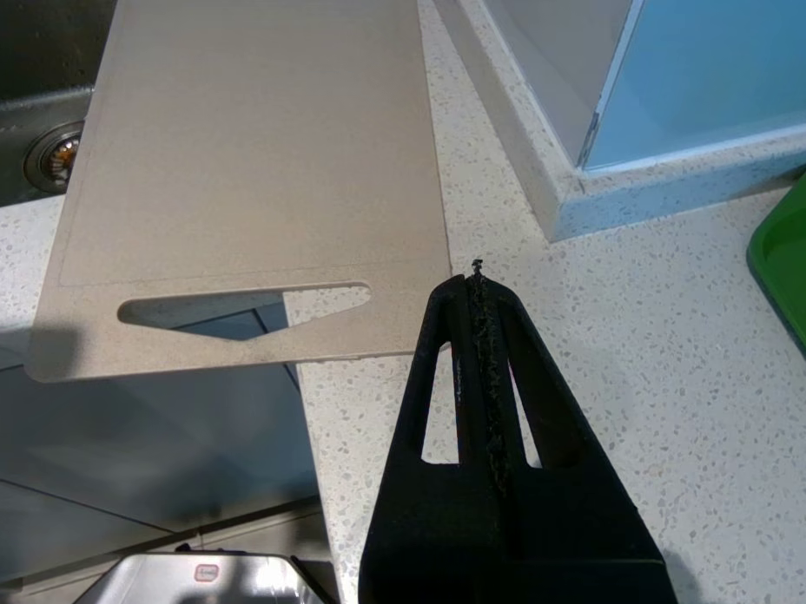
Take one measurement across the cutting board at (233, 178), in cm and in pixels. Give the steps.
Real size ~ 24.4 cm
Edge pixels: (68, 191), (436, 164)
Apparent size = sqrt((436 - 68)**2 + (191 - 164)**2) = 369 px
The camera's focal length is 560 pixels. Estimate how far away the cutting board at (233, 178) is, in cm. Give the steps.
Distance from the camera = focal length * real size / apparent size = 560 * 24.4 / 369 = 37.0 cm
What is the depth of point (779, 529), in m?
0.28
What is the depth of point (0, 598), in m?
0.96
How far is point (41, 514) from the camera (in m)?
0.66
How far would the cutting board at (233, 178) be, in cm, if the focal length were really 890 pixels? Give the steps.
Distance from the camera = focal length * real size / apparent size = 890 * 24.4 / 369 = 58.9 cm
